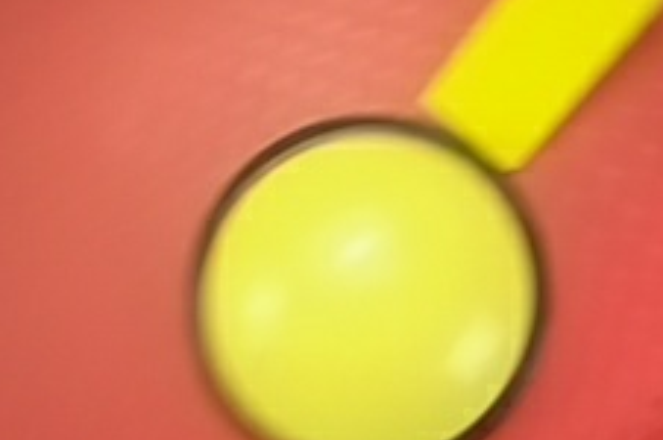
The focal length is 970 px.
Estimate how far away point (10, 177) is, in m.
0.251
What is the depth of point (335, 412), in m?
0.226
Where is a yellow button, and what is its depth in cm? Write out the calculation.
Location: (374, 265)
Edge pixels: (200, 297), (538, 297)
Span in pixels = 538 - 200 = 338 px
Real span ~ 8.0 cm
Distance from the camera = focal length * real span / span in pixels = 970 * 8.0 / 338 = 23.0 cm
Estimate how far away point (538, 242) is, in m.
0.249
